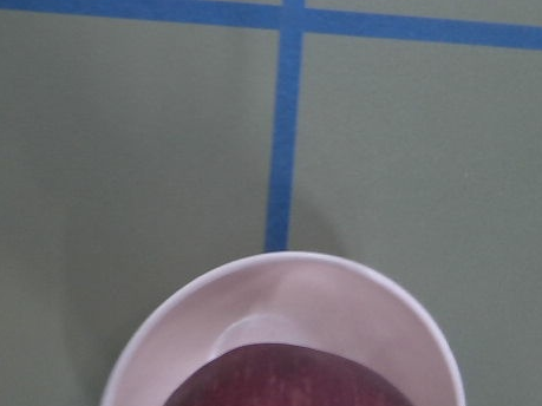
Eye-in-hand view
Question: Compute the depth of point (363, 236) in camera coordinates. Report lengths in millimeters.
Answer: roughly 245 millimeters

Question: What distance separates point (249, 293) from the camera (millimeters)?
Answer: roughly 221 millimeters

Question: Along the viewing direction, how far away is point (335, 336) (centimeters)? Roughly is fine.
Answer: roughly 23 centimeters

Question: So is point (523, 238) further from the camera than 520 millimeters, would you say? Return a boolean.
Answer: false

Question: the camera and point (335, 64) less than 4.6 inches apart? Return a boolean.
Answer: false

